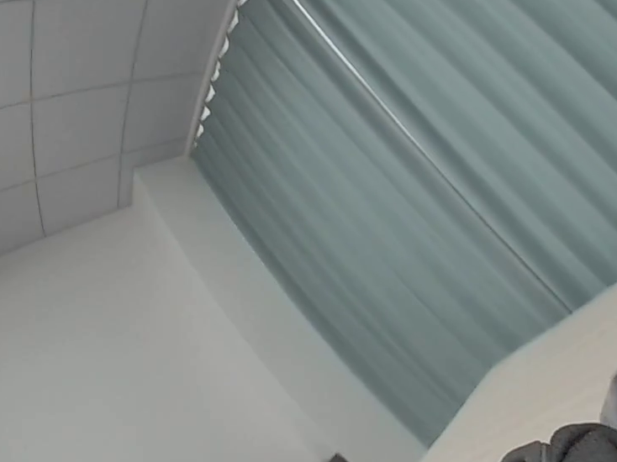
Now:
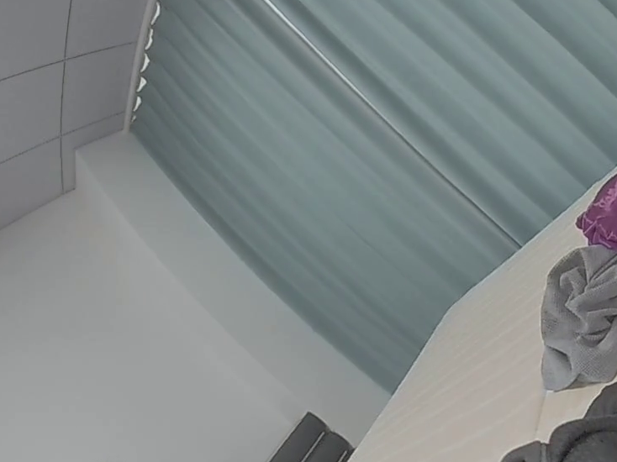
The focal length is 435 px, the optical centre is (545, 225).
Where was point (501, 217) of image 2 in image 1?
[552, 279]
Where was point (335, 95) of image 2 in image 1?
[394, 144]
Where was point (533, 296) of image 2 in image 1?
[584, 377]
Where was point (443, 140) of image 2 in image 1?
[499, 198]
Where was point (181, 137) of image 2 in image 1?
[240, 168]
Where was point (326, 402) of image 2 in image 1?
[356, 446]
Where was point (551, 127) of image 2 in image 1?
[609, 192]
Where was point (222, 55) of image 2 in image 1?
[286, 94]
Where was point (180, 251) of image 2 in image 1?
[227, 279]
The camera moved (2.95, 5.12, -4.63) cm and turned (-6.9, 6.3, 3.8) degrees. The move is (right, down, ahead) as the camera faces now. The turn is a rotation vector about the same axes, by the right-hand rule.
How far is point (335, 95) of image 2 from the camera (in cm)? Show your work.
Same point in image 1: (394, 144)
Lens distortion: too large to triangulate
Depth by eye ≈ 187.5 cm
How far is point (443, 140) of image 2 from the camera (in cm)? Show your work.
Same point in image 1: (499, 198)
Lens distortion: small
Corrected for the turn = (499, 198) rotated by (6.9, -6.3, -3.8) degrees = (445, 149)
Parallax in y = 149 - 140 = 9 px, too small to triangulate
Depth by eye ≈ 186.3 cm
